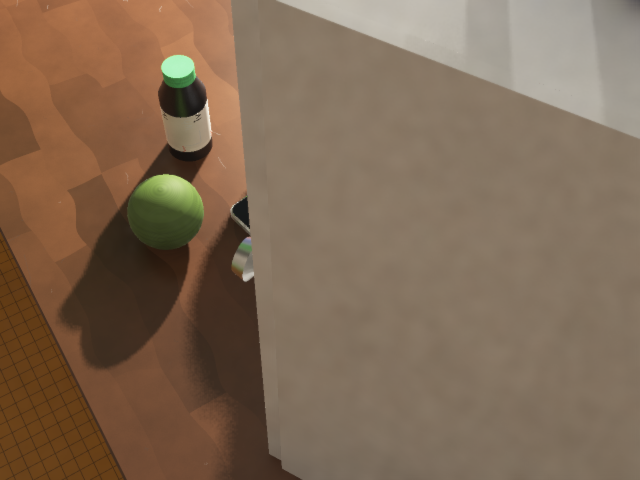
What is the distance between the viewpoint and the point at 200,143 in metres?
0.840

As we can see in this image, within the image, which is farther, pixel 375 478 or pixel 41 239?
pixel 41 239

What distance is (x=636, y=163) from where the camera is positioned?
0.853 feet

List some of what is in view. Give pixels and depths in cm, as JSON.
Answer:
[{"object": "ball", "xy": [165, 212], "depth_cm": 74.2}]

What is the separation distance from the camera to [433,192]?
0.320 metres

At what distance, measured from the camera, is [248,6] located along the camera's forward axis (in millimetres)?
301

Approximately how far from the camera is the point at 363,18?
11.04 inches

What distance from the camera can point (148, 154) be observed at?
860 millimetres

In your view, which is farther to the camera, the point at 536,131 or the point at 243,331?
the point at 243,331

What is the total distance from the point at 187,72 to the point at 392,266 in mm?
461

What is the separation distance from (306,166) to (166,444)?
0.410 metres

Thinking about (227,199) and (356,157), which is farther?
(227,199)

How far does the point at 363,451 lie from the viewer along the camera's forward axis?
55.9 centimetres

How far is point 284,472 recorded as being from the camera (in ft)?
2.216

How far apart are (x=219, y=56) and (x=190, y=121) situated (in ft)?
0.535

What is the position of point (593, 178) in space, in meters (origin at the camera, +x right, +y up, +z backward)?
(0.089, 0.020, -0.274)

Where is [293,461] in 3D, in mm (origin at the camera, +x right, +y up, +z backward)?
(-20, -171, -649)

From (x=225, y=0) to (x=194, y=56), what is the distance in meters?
0.100
